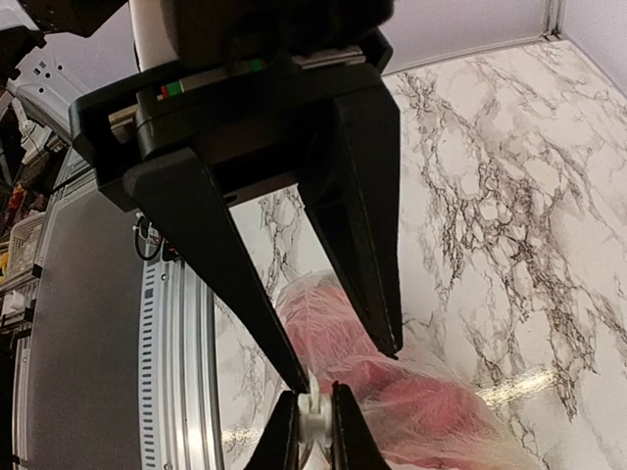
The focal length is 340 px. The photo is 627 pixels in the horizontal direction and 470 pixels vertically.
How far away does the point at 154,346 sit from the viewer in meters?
0.430

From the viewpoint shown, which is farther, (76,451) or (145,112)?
(76,451)

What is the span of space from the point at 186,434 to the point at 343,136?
0.417 metres

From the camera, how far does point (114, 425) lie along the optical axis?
15.35 inches

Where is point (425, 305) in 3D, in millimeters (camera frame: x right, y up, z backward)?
(128, -78, -339)

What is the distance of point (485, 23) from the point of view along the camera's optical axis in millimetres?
484

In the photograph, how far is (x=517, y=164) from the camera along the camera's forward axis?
0.371 meters

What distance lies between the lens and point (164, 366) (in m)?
0.410

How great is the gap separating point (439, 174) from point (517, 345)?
227mm

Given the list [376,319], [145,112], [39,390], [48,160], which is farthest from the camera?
[48,160]

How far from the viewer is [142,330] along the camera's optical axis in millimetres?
450

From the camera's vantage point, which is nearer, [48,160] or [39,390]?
[39,390]

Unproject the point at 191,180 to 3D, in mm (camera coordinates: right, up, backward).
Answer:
(-27, 12, -76)

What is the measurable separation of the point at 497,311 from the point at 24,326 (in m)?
0.892

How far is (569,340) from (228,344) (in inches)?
15.44

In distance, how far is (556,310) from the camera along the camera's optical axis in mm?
283

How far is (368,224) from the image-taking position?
0.093 meters
